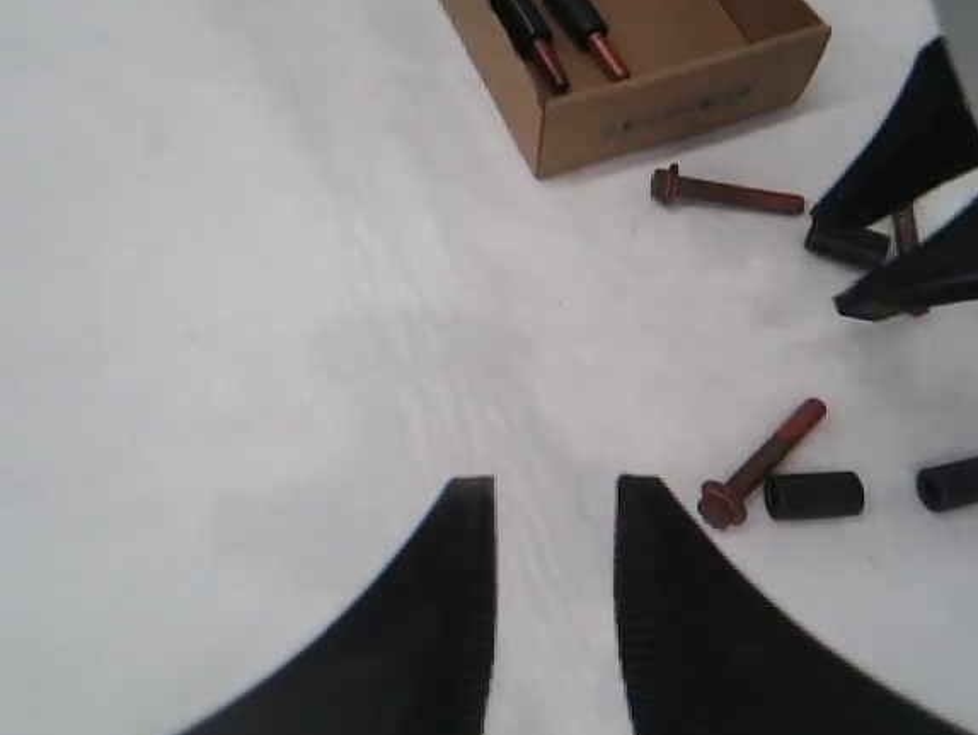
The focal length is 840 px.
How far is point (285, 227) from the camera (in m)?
0.38
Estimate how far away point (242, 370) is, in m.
0.34
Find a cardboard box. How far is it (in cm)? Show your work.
Location: (684, 104)
Edges: (471, 60), (818, 60)
Size in pixels = 818 - 471 = 347 px
Actual size ~ 16.8 cm
Distance from the camera = focal length * actual size / size in pixels = 840 * 16.8 / 347 = 40.7 cm
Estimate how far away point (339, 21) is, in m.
0.44
